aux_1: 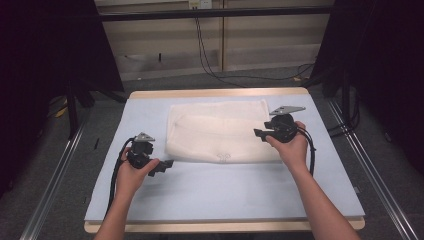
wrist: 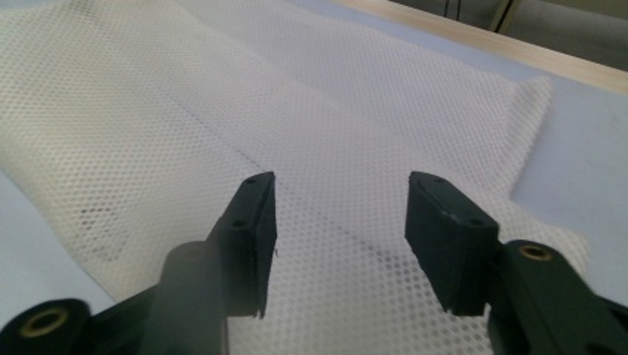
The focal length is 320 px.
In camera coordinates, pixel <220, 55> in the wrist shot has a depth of 11.6 inches.
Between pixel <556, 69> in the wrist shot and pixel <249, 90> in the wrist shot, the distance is 10.8 inches.
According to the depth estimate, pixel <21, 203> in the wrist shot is 8.4 inches from the camera.
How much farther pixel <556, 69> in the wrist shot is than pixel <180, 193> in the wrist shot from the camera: 3.0 inches.
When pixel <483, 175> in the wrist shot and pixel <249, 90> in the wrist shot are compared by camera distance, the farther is pixel <249, 90> in the wrist shot.
